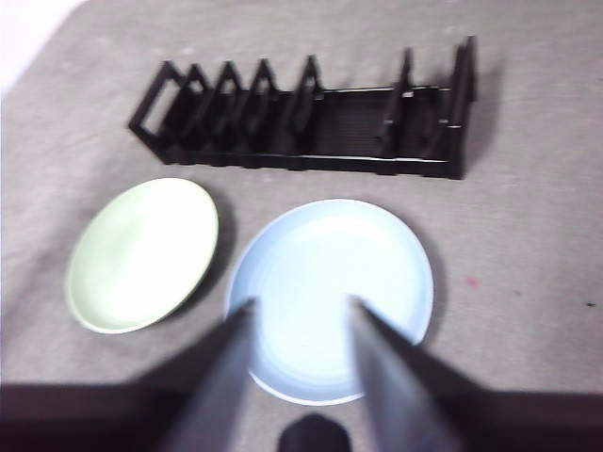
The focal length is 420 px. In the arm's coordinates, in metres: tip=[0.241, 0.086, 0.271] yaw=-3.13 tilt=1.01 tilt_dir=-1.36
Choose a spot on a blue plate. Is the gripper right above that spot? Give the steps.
Blue plate: pixel (331, 297)
Where the gripper would land: (404, 437)
Error right in the image ≈ -0.056 m
Error up in the image ≈ 0.125 m
Image right, in the arm's axes = (cos(yaw), sin(yaw)) = (cos(-3.13), sin(-3.13)) = (-1.000, -0.012)
Image up, in the arm's axes = (-sin(yaw), cos(yaw)) = (0.012, -1.000)
Move = error right × image right + error up × image up = -0.056 × (-1.000, -0.012) + 0.125 × (0.012, -1.000) = (0.058, -0.124) m
Goal = tip + move = (0.241, 0.086) + (0.058, -0.124) = (0.299, -0.038) m
Length of the move = √(0.058² + (-0.124)²) = 0.137 m
Lined up (within 0.02 m)? 0.137 ≥ 0.02, so no
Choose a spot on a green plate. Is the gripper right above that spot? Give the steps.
Green plate: pixel (143, 253)
Where the gripper would land: (404, 437)
Error right in the image ≈ -0.293 m
Error up in the image ≈ 0.215 m
Image right, in the arm's axes = (cos(yaw), sin(yaw)) = (cos(-3.13), sin(-3.13)) = (-1.000, -0.012)
Image up, in the arm's axes = (-sin(yaw), cos(yaw)) = (0.012, -1.000)
Move = error right × image right + error up × image up = -0.293 × (-1.000, -0.012) + 0.215 × (0.012, -1.000) = (0.296, -0.211) m
Goal = tip + move = (0.241, 0.086) + (0.296, -0.211) = (0.537, -0.125) m
Length of the move = √(0.296² + (-0.211)²) = 0.364 m
Lined up (within 0.02 m)? 0.364 ≥ 0.02, so no
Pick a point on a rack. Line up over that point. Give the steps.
Rack: pixel (307, 117)
Where the gripper would land: (404, 437)
Error right in the image ≈ -0.071 m
Error up in the image ≈ 0.354 m
Image right, in the arm's axes = (cos(yaw), sin(yaw)) = (cos(-3.13), sin(-3.13)) = (-1.000, -0.012)
Image up, in the arm's axes = (-sin(yaw), cos(yaw)) = (0.012, -1.000)
Move = error right × image right + error up × image up = -0.071 × (-1.000, -0.012) + 0.354 × (0.012, -1.000) = (0.075, -0.353) m
Goal = tip + move = (0.241, 0.086) + (0.075, -0.353) = (0.316, -0.267) m
Length of the move = √(0.075² + (-0.353)²) = 0.361 m
Already lined up (within 0.02 m)? 0.361 ≥ 0.02, so no
